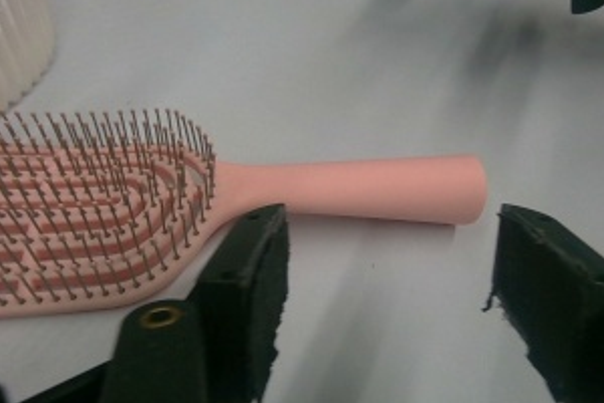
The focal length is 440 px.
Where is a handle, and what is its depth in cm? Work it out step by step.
Position in the image: (429, 190)
Endpoints: (218, 189), (486, 189)
Apparent size = 486 - 218 = 268 px
Real size ≈ 10.6 cm
Distance from the camera = focal length × real size / apparent size = 440 × 10.6 / 268 = 17.4 cm
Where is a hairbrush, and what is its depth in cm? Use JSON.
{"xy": [77, 214], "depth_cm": 15.2}
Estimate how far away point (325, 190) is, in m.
0.167
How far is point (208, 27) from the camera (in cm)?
25.6
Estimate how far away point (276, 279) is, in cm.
9.0
